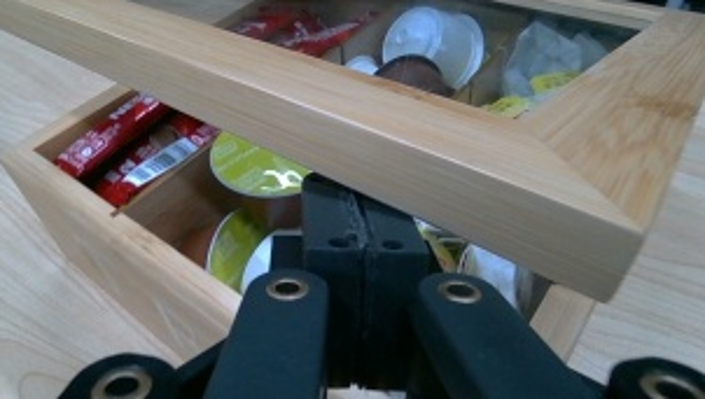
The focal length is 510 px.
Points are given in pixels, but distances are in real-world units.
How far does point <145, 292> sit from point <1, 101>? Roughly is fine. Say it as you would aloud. Thirty-one centimetres.
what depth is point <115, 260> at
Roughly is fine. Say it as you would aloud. Eighteen centimetres.
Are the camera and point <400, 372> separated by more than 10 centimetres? Nope.
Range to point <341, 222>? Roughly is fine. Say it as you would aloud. Eight centimetres.
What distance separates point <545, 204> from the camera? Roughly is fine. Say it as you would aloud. Seven centimetres.
